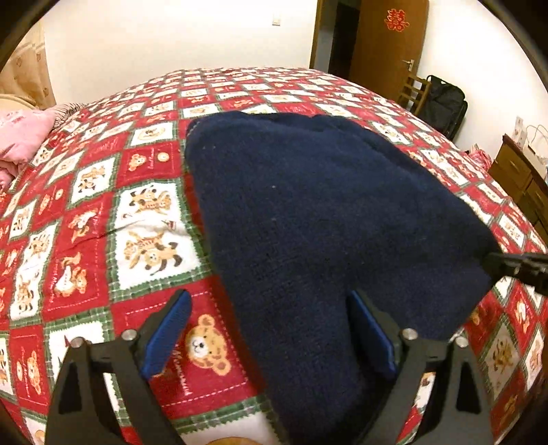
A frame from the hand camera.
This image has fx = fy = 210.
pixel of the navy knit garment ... (325,219)
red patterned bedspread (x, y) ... (89,219)
